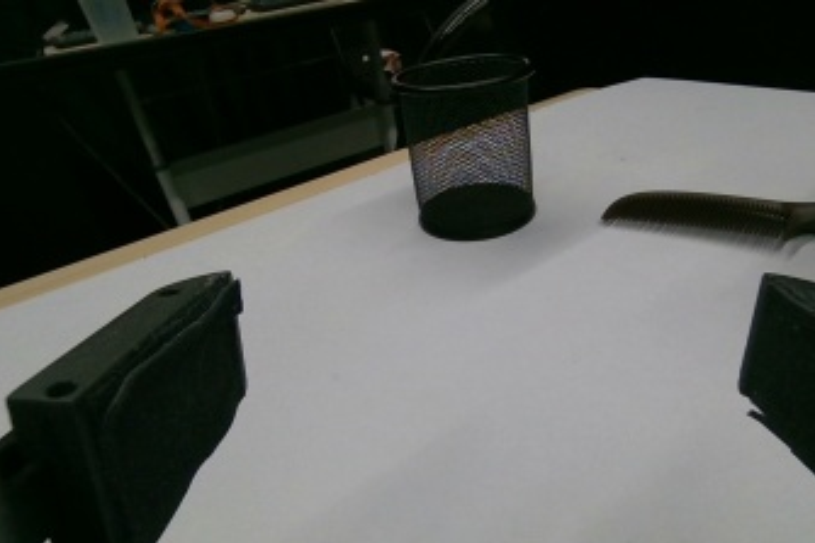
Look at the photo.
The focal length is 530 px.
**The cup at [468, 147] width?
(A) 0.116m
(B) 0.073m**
B

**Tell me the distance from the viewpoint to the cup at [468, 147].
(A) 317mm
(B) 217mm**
A

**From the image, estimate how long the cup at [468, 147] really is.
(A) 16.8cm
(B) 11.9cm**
B

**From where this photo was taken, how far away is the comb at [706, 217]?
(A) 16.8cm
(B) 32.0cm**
B

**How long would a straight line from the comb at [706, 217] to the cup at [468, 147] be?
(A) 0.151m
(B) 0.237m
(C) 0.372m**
A

